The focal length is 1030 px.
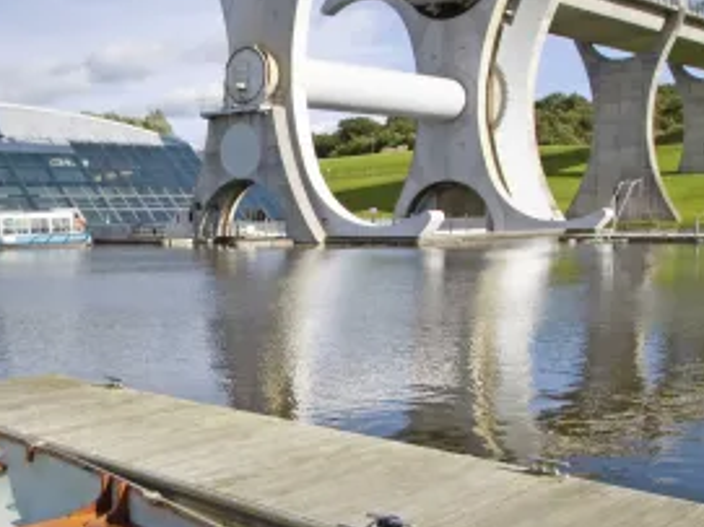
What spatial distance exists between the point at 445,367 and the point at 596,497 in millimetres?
11545

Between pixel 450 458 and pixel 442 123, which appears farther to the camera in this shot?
pixel 442 123

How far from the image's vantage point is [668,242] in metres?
63.9

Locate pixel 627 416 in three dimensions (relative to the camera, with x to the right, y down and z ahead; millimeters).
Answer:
(4369, 2507, 17213)

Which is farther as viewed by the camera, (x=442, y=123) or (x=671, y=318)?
(x=442, y=123)

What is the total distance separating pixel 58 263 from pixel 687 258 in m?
33.4

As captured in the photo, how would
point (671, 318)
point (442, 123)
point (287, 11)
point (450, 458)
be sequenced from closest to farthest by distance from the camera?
point (450, 458) → point (671, 318) → point (287, 11) → point (442, 123)

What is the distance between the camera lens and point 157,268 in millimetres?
51702

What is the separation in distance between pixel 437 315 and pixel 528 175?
4882 centimetres

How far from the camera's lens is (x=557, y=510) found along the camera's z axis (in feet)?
32.7

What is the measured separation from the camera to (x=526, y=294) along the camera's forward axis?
3600cm

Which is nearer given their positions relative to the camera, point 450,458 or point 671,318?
point 450,458

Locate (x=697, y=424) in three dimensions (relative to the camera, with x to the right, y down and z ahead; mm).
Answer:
(5248, 2521, 16590)

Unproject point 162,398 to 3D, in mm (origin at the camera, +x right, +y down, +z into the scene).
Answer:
(-3053, 2172, 16130)

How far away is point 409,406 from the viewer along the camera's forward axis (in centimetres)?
1802

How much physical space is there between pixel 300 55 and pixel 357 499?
2194 inches

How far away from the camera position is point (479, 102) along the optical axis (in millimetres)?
73224

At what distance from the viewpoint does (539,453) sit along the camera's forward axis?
15021 mm

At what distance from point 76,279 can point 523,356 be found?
28.2m

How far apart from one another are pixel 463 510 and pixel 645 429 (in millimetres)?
7155

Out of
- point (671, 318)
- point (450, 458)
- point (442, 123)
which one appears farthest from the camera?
point (442, 123)

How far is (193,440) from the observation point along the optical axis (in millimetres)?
13242

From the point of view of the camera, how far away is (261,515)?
1006 cm
